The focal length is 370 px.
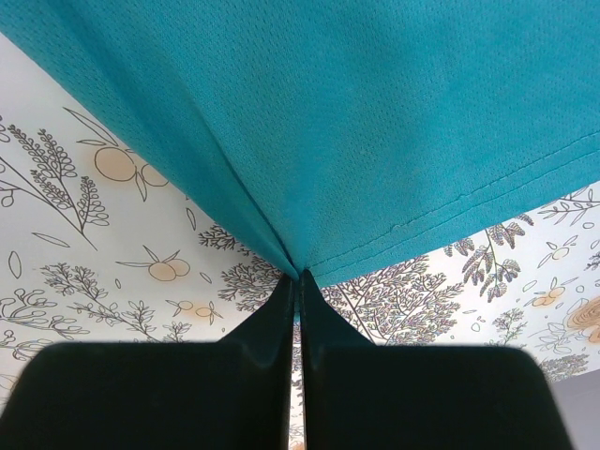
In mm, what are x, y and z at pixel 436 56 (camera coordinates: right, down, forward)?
(36, -45, 95)

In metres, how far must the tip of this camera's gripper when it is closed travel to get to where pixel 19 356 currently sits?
0.128

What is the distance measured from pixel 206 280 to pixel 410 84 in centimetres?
9.9

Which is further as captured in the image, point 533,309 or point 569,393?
point 569,393

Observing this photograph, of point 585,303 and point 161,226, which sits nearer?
point 161,226

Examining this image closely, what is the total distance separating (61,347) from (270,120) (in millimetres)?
81

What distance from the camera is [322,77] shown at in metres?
0.095

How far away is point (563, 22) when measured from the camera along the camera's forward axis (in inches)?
3.67

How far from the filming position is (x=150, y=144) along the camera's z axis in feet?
0.330

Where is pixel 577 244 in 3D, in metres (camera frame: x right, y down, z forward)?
(0.127, 0.007, 0.167)

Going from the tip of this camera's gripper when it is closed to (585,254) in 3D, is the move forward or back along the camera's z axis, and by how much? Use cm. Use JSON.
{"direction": "forward", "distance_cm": 2.4}

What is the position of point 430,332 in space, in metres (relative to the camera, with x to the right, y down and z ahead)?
(0.072, 0.057, 0.203)

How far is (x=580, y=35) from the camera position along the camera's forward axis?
9.6cm

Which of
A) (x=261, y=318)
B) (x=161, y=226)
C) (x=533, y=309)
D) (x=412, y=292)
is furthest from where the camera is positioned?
(x=533, y=309)

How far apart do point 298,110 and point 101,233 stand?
7.5 cm

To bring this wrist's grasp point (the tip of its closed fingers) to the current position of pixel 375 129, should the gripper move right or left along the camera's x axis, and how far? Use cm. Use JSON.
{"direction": "right", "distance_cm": 2.3}

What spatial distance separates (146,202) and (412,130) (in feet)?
0.275

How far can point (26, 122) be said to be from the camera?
0.300 feet

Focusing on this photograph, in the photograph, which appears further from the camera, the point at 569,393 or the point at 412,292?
the point at 569,393

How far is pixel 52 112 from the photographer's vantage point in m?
0.091

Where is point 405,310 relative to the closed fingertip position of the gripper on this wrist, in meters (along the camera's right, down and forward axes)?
(0.054, 0.021, 0.034)

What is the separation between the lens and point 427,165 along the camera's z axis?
119 millimetres

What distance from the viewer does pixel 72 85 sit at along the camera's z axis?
0.283 feet

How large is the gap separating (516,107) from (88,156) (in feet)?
0.406

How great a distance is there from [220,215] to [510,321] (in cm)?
18.0

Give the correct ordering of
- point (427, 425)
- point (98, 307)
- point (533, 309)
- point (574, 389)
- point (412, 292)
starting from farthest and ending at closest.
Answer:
point (574, 389) > point (533, 309) > point (412, 292) > point (98, 307) > point (427, 425)

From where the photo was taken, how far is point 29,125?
9.2cm
